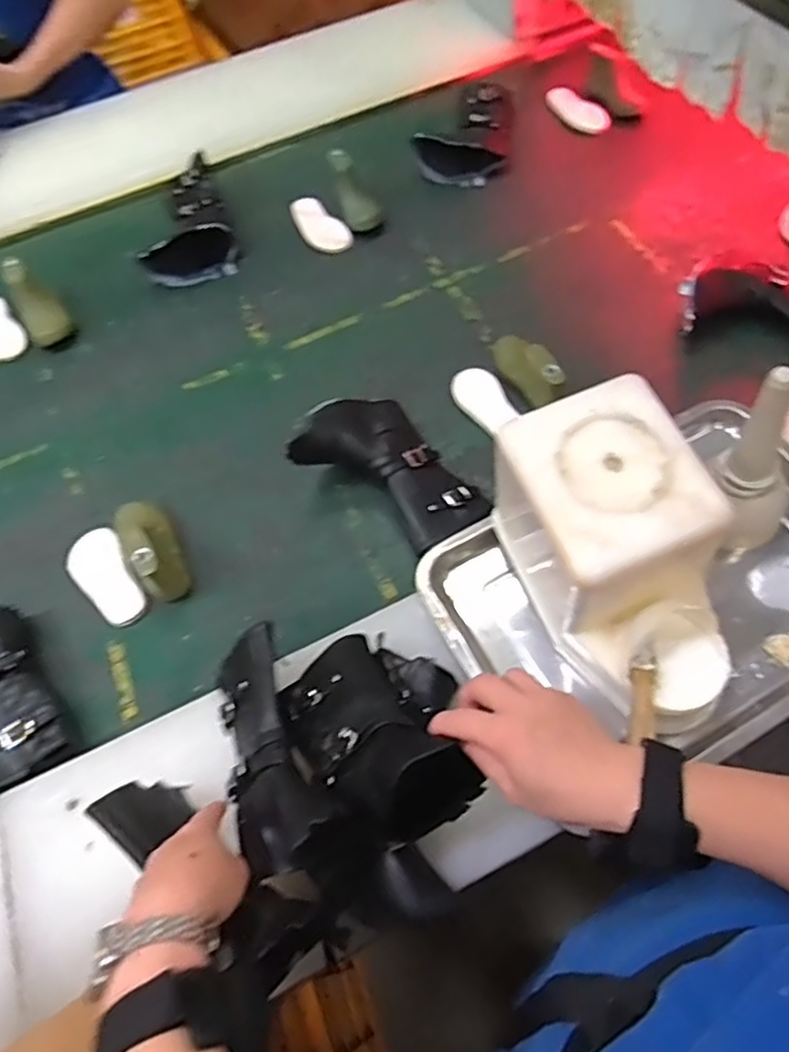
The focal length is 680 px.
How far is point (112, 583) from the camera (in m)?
0.72
